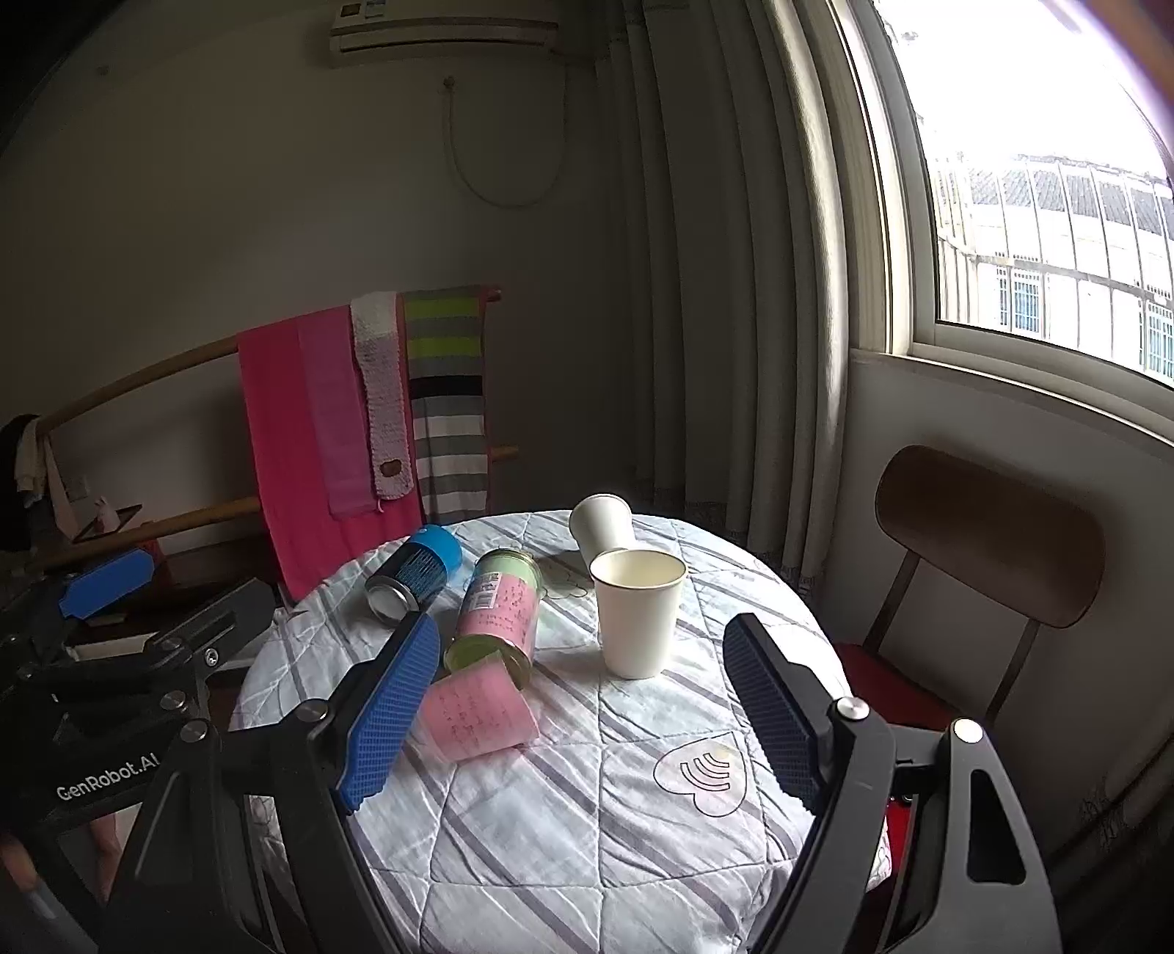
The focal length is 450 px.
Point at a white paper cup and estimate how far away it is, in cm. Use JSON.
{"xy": [625, 624], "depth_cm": 31.9}
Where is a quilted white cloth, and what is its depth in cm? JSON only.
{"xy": [642, 826], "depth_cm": 21.3}
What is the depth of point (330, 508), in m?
1.122
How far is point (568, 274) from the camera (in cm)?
147.8
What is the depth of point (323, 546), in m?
1.135
